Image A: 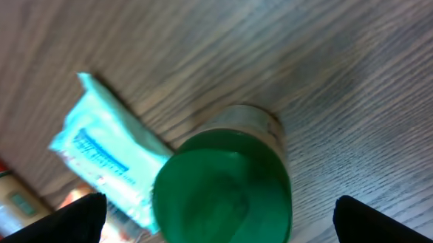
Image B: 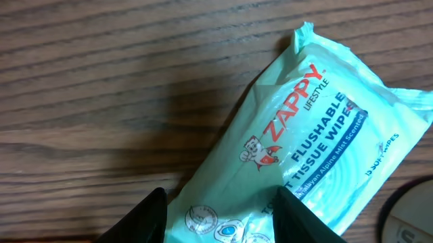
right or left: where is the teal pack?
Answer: Right.
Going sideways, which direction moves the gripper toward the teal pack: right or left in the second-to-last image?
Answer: Left.
